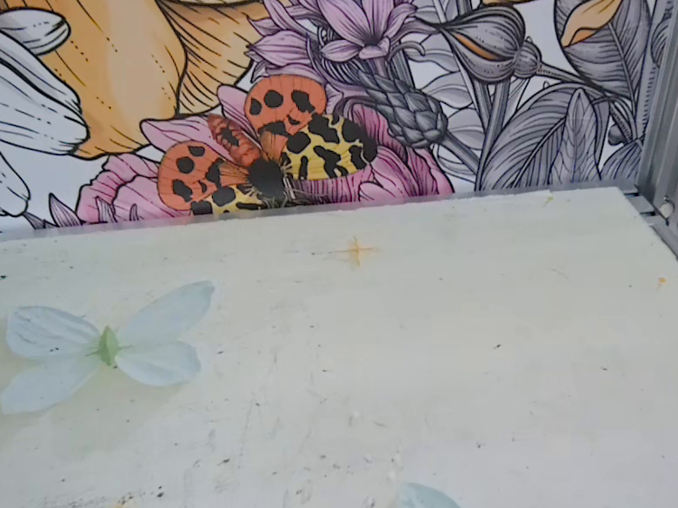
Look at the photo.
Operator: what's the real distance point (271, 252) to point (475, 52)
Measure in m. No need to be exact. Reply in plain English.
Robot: It's about 0.19 metres.
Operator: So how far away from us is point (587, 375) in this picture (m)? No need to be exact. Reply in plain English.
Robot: That's 0.27 metres.
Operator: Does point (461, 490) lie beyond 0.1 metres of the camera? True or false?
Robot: true
